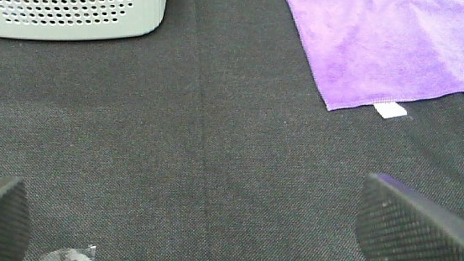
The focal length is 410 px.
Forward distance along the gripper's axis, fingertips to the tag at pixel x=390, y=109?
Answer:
~29.0 cm
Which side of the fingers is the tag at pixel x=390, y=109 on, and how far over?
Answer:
Right by 20.5 cm
